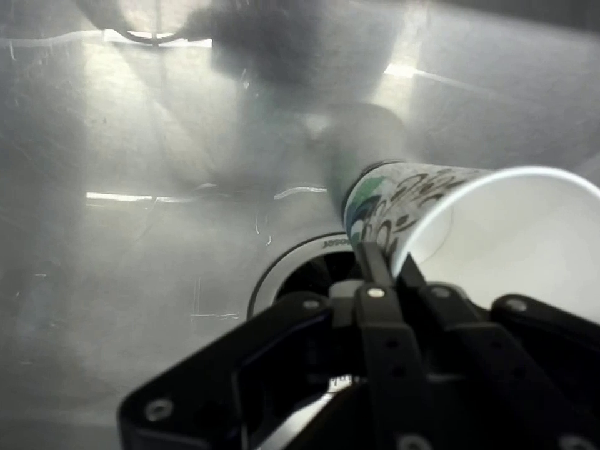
**Question:** Any idea how far point (395,354) is from point (325,94)? Measure in cm. Format: JSON
**Answer:** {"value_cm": 17.1}

**Question:** Need depth of point (362,210) from the camera. Measure in cm. Format: JSON
**Answer:** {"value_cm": 21.5}

**Question:** Compute the norm of the vector from point (423,413) to point (77,289). Measure in cm. Format: JSON
**Answer:** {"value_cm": 24.0}

**Question:** Report the depth value at point (159,291). Measure in cm. Format: JSON
**Answer:** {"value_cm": 26.9}

**Question:** Of point (325,94) and point (395,354), is the latter farther from the camera? Format: JSON
**Answer:** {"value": false}

